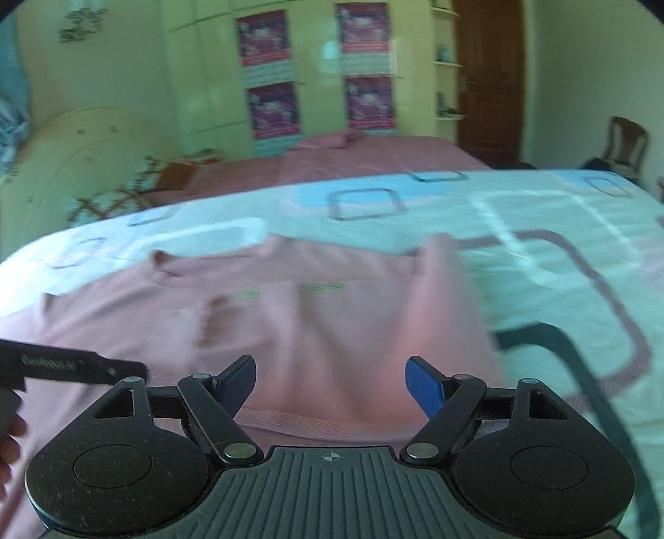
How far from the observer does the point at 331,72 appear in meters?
1.92

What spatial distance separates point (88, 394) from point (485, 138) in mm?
3440

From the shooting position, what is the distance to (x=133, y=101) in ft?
4.69

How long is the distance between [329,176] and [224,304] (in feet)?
3.54

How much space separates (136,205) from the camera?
1165 mm

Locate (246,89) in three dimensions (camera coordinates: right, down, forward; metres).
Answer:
(-0.652, -1.522, 1.970)

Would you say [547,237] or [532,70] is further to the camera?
[532,70]

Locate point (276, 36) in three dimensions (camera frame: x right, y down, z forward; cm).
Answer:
(-41.0, -185.8, 170.9)

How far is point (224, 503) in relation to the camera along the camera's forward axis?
41 millimetres

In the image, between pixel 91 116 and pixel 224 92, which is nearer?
pixel 91 116

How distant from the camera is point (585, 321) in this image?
22.7 centimetres

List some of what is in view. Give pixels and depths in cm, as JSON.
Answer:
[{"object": "sweatshirt", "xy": [315, 323], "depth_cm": 26.6}, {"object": "brown door", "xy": [489, 75], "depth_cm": 222.7}, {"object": "dark strap", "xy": [581, 374], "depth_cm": 18.8}]

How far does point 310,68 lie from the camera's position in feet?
6.21

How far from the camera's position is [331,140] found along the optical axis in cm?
163.6

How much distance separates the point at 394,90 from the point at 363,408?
96.98 inches

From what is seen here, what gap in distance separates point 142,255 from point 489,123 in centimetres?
327.0

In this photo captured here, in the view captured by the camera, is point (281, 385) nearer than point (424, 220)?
Yes

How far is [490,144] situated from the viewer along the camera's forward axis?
2671 mm
